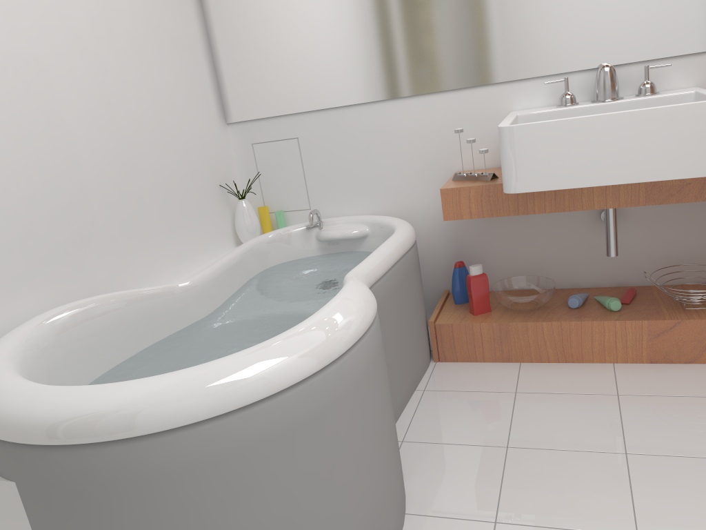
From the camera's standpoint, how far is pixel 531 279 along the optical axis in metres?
2.54

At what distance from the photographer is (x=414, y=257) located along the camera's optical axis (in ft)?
7.63

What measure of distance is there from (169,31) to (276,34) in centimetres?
44

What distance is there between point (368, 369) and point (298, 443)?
26 centimetres

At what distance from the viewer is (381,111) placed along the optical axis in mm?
2599

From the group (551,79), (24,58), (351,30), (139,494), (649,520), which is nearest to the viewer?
(139,494)

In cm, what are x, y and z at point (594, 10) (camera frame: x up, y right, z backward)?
(92, 88, -222)

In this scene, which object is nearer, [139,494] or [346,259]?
[139,494]

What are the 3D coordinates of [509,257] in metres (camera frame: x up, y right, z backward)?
(0.03, 0.67, -2.62)

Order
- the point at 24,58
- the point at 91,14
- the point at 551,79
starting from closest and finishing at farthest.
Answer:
the point at 24,58 < the point at 91,14 < the point at 551,79

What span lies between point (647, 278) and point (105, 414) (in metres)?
1.91

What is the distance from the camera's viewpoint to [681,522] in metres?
1.48

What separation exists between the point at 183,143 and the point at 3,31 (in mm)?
843

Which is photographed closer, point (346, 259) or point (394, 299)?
point (394, 299)

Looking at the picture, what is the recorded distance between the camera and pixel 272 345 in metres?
1.23

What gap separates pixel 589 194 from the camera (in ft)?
6.88

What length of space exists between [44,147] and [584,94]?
1.90 meters

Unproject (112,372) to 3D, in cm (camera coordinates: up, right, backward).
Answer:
(-32, -71, -181)

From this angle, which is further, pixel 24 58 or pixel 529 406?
pixel 529 406

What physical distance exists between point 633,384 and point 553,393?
0.89 ft

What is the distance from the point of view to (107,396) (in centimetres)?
113

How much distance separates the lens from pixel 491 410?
2.08 metres

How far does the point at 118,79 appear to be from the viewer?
2.17 m
